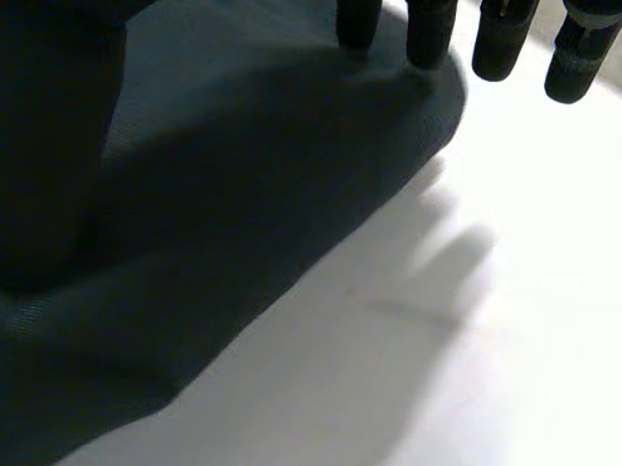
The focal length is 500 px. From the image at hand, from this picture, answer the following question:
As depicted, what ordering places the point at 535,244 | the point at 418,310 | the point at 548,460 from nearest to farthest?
the point at 548,460
the point at 418,310
the point at 535,244

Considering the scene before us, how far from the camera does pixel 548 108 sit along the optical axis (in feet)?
1.336

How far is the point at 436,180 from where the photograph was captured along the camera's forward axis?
0.252m

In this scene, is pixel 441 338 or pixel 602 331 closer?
pixel 441 338

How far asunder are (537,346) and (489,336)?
22 mm

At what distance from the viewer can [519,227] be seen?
0.248 meters

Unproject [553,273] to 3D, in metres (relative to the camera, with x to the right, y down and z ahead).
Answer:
(0.114, 0.019, 0.227)

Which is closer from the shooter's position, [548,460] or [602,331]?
[548,460]

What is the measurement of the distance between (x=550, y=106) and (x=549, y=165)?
126mm

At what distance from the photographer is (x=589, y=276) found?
0.778 ft

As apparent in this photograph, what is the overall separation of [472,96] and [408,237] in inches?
7.70

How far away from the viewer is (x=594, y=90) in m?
0.513

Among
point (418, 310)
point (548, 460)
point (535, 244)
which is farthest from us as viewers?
point (535, 244)

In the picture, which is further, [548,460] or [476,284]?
[476,284]

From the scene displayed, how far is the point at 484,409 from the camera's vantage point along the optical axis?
15.9 centimetres

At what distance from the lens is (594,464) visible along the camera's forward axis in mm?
156

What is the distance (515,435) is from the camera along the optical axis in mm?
156

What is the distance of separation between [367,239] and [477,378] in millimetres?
67

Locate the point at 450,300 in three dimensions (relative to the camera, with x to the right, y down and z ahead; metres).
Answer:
(0.054, 0.026, 0.190)

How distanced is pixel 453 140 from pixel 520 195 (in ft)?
0.168

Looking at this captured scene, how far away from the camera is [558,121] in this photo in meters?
0.392

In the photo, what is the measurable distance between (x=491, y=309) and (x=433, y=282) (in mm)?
26

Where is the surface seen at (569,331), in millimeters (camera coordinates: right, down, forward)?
(108, 41, 200)
